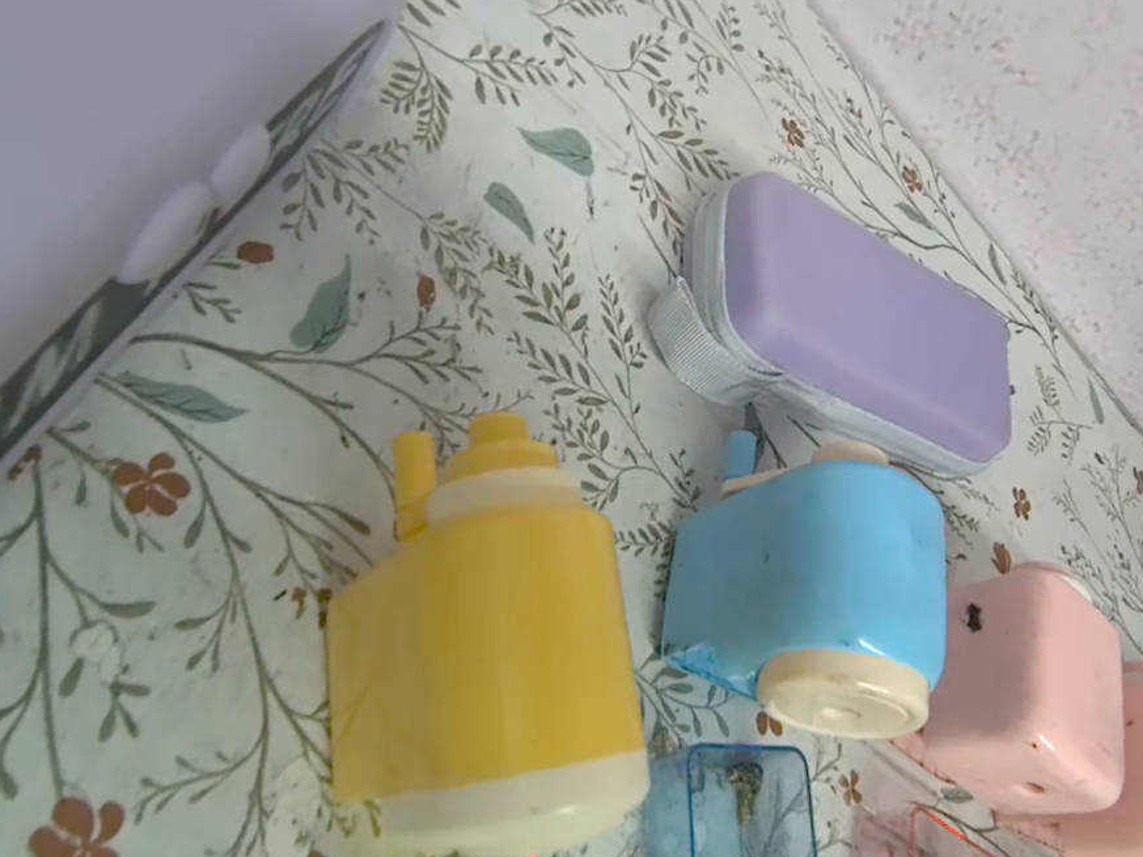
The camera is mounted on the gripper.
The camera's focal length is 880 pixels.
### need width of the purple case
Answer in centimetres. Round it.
7

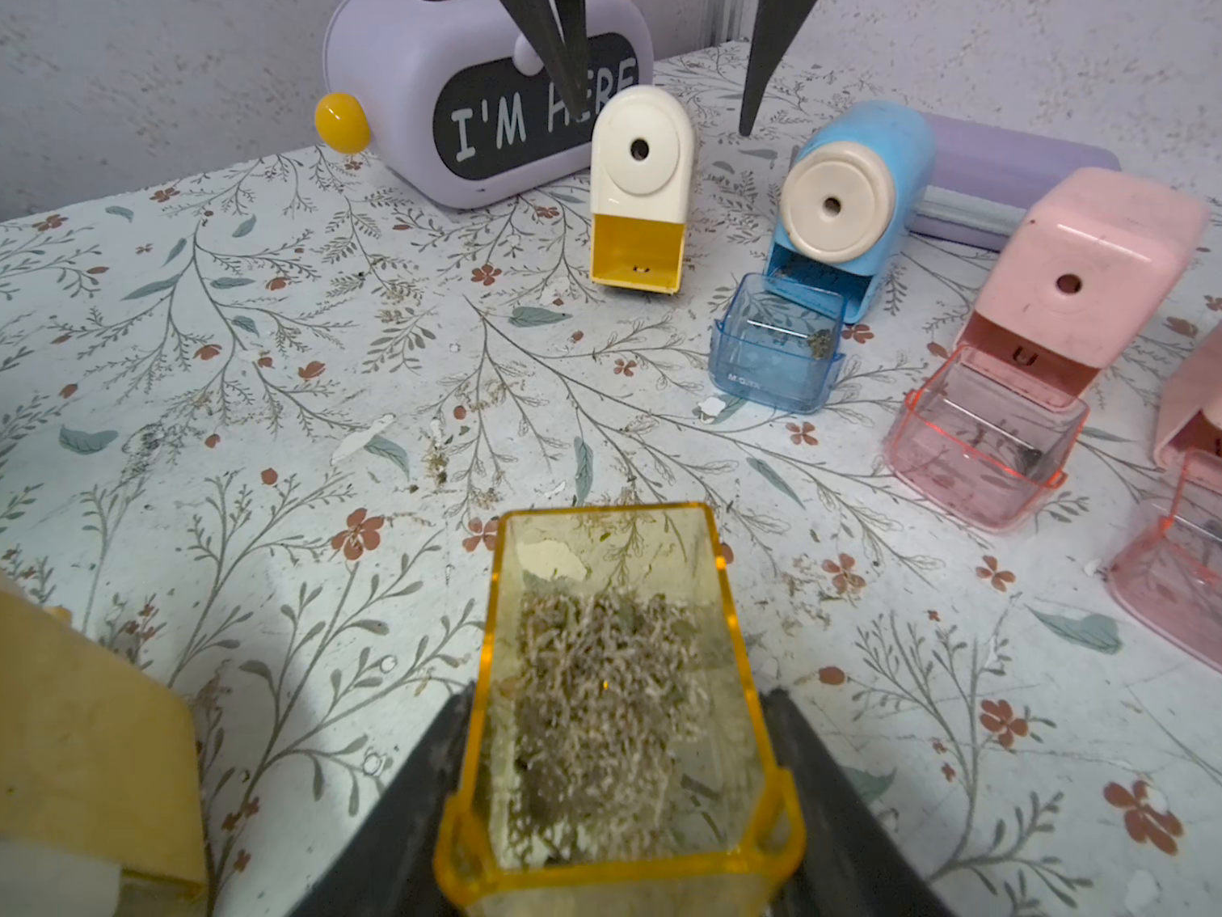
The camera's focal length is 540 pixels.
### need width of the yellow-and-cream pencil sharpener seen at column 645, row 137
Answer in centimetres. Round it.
4

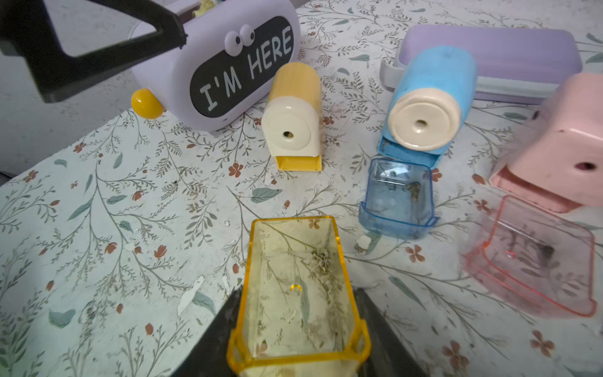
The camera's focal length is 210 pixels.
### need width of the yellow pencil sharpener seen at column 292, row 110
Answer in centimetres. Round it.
4

